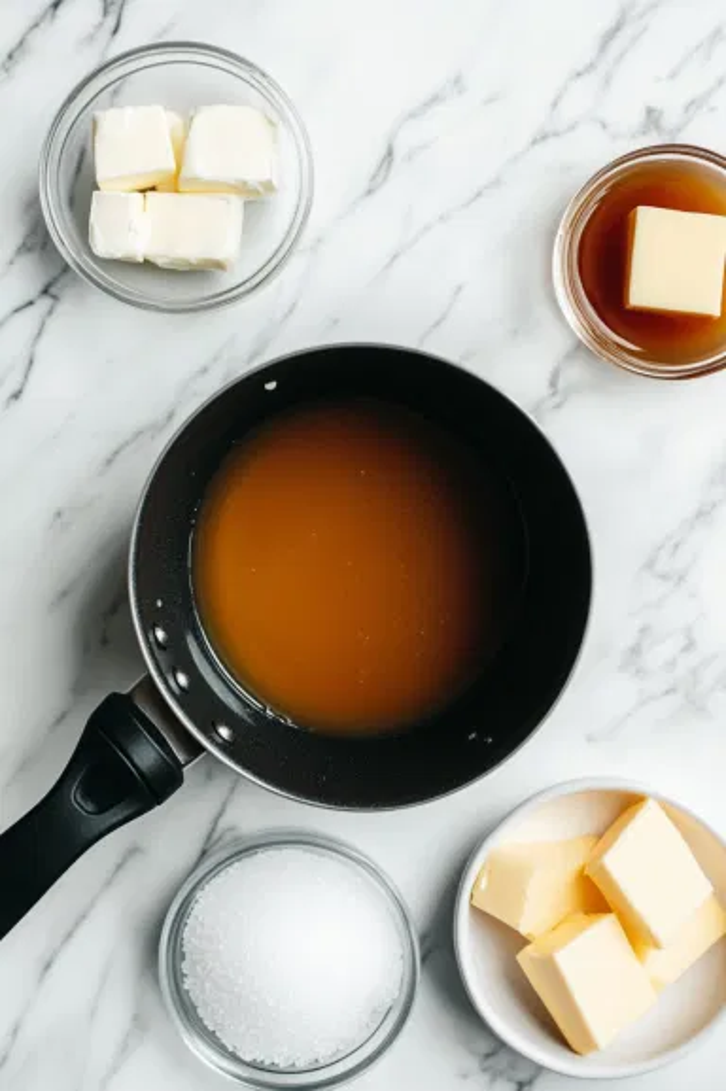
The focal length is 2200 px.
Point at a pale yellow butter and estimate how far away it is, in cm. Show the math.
Position in the image: (649, 874)
Endpoints: (626, 810), (672, 940)
Apparent span = √((672 − 626)² + (940 − 810)²) = 138 px
Real span ≈ 5.2 cm
Distance from the camera = focal length × real span ÷ apparent span = 2200 × 5.2 ÷ 138 = 82.9 cm
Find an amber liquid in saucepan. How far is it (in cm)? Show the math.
Position in the image: (352, 566)
Endpoints: (314, 407), (394, 728)
Apparent span = √((394 − 314)² + (728 − 407)²) = 331 px
Real span ≈ 12.5 cm
Distance from the camera = focal length × real span ÷ apparent span = 2200 × 12.5 ÷ 331 = 83.1 cm
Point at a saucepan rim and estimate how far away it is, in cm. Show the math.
Position in the image: (159, 672)
Endpoints: (190, 732), (511, 399)
Apparent span = √((511 − 190)² + (732 − 399)²) = 463 px
Real span ≈ 16.4 cm
Distance from the camera = focal length × real span ÷ apparent span = 2200 × 16.4 ÷ 463 = 77.9 cm
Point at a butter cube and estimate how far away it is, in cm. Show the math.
Position in the image: (588, 980)
Endpoints: (560, 925), (615, 1037)
Apparent span = √((615 − 560)² + (1037 − 925)²) = 125 px
Real span ≈ 4.7 cm
Distance from the camera = focal length × real span ÷ apparent span = 2200 × 4.7 ÷ 125 = 82.7 cm
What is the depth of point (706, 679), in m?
0.864
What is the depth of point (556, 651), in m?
0.820
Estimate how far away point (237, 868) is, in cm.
84.6
